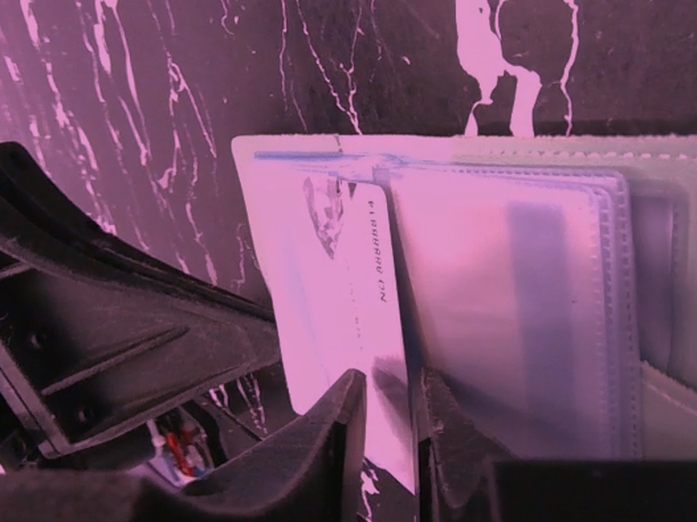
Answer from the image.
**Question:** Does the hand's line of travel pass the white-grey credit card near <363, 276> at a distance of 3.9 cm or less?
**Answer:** Yes

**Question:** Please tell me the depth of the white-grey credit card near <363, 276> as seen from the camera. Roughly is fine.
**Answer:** It's roughly 15 cm from the lens.

